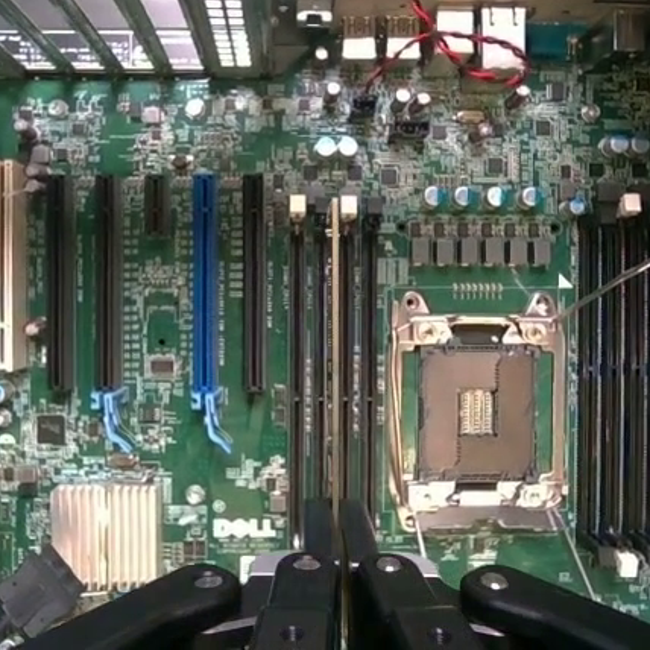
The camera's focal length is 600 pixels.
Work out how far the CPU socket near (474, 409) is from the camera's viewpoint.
Somewhere near 10.2 in.
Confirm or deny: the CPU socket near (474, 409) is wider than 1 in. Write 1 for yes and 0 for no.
1
